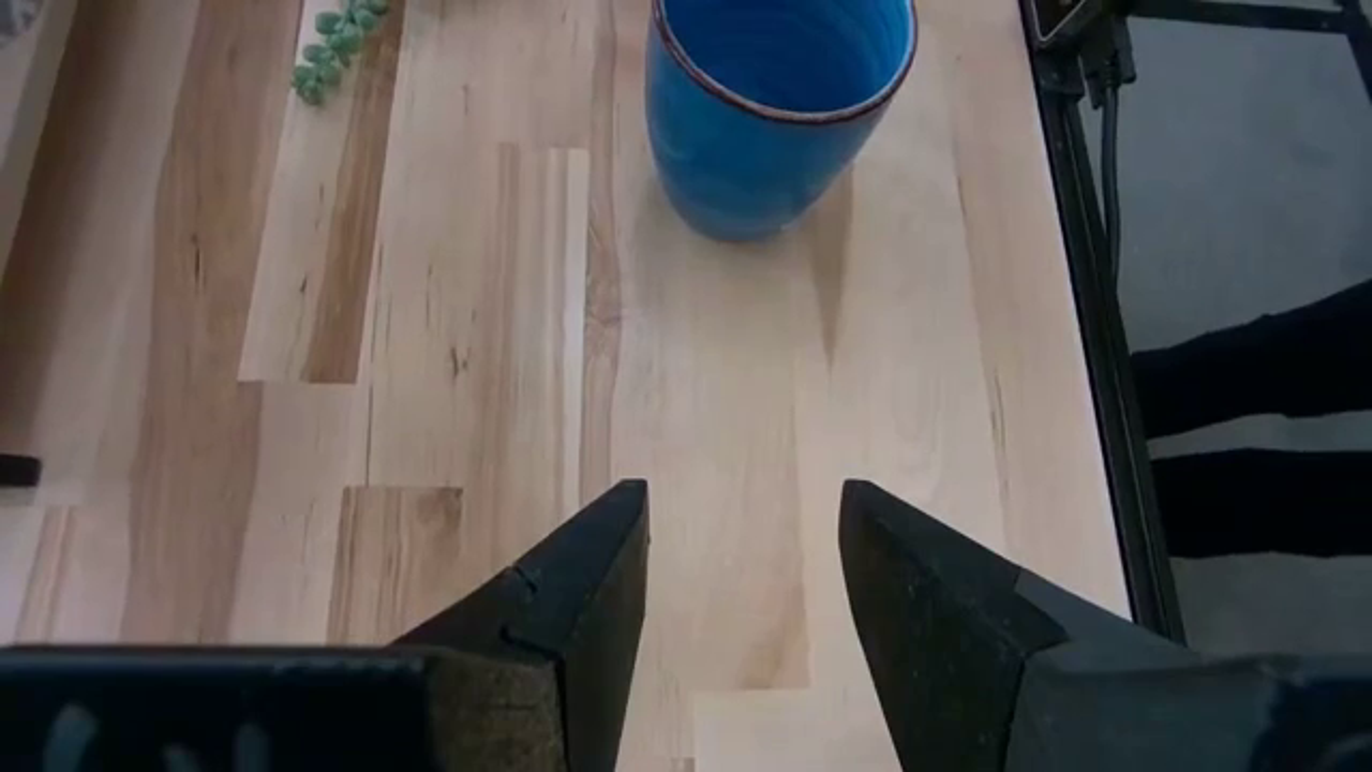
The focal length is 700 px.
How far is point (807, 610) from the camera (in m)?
0.268
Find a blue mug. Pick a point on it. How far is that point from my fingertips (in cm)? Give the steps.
Where the fingertips would meet: pixel (755, 514), depth ≈ 11.0 cm
Blue mug: pixel (774, 71), depth ≈ 27.8 cm
Forward = object depth − fingertip depth = 27.8 − 11.0 = 16.8 cm
Right of the fingertips ≈ 2.4 cm
Down from the fingertips ≈ -14.8 cm
Distance = √(forward² + right² + down²) = √(16.8² + 2.4² + (-14.8)²) = 22.5 cm
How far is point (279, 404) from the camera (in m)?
0.265
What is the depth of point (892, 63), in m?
0.226
